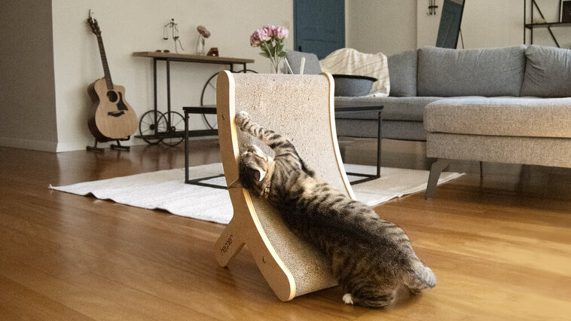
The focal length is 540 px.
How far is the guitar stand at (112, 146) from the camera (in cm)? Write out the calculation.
Edge pixels: (86, 147), (130, 147)
Real span ≈ 38.5 cm
Span in pixels = 130 − 86 = 44 px
Distance = focal length × real span ÷ span in pixels = 540 × 38.5 ÷ 44 = 472.5 cm
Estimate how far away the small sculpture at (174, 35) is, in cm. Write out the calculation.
Edge pixels: (170, 18), (178, 52)
Real span ≈ 34.9 cm
Span in pixels = √((178 − 170)² + (52 − 18)²) = 35 px
Distance = focal length × real span ÷ span in pixels = 540 × 34.9 ÷ 35 = 538.5 cm
